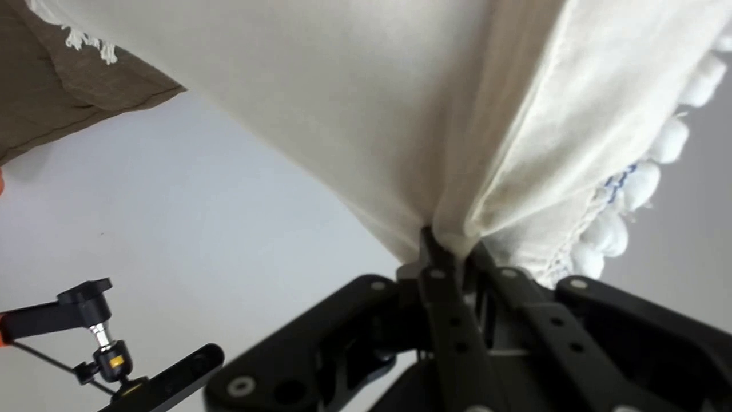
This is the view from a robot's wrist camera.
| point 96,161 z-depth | 1175 mm |
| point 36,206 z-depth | 1263 mm |
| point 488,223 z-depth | 151 mm |
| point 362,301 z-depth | 112 mm |
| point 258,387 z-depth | 83 mm |
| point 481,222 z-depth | 151 mm |
